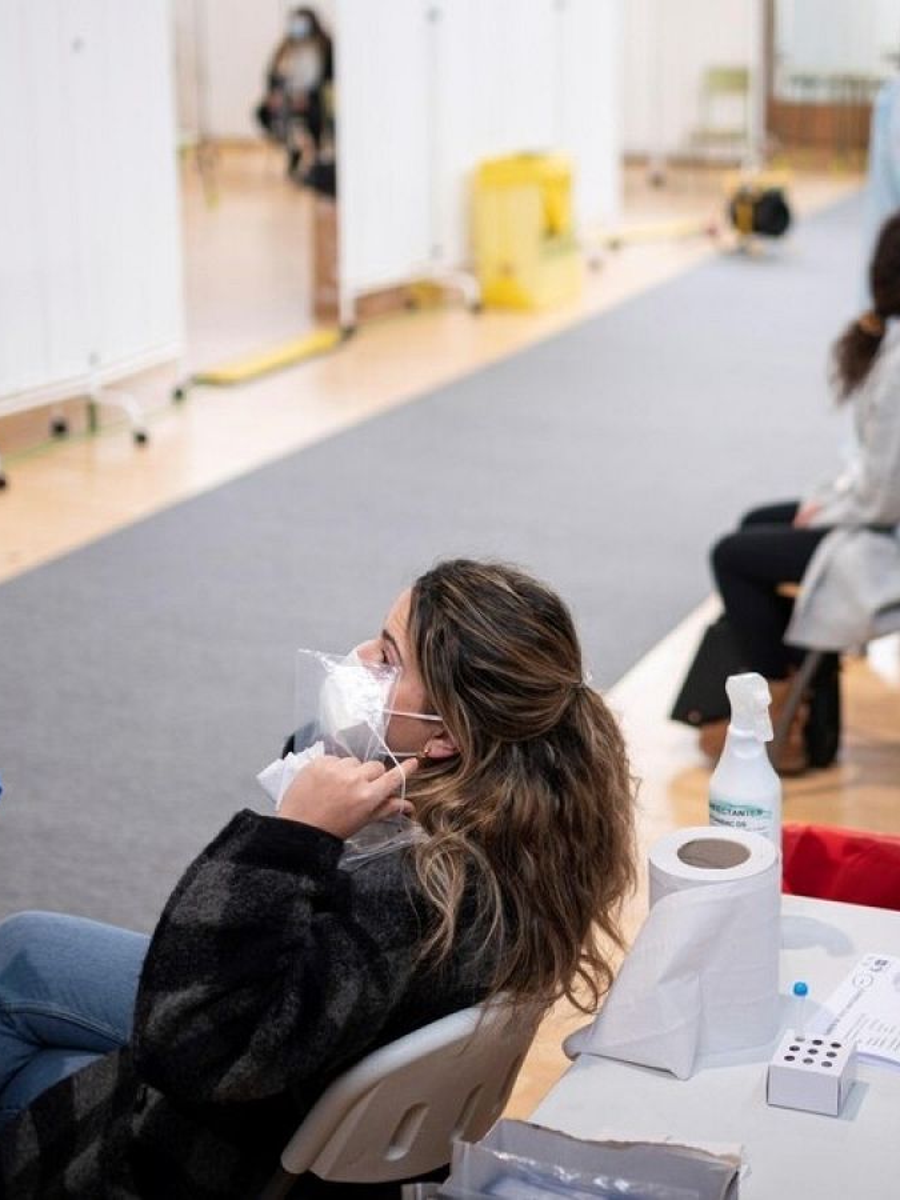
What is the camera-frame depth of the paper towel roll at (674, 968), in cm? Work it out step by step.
Edge pixels: (685, 829), (685, 1079)
Real size across the line of sight ≈ 26.0 cm
Size in the image = 1079 − 829 = 250 px
Focal length ≈ 1990 px
Distance from the camera = focal length × real size / size in the image = 1990 × 26.0 / 250 = 207.0 cm
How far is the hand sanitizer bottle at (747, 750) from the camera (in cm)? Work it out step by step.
Edge pixels: (747, 672), (747, 832)
Real size across the line of sight ≈ 18.6 cm
Size in the image = 832 − 672 = 160 px
Distance from the camera = focal length × real size / size in the image = 1990 × 18.6 / 160 = 231.3 cm
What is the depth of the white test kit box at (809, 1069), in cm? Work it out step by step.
Edge pixels: (765, 1074), (854, 1074)
Real size across the line of sight ≈ 8.9 cm
Size in the image = 854 − 765 = 89 px
Distance from the camera = focal length × real size / size in the image = 1990 × 8.9 / 89 = 199.0 cm
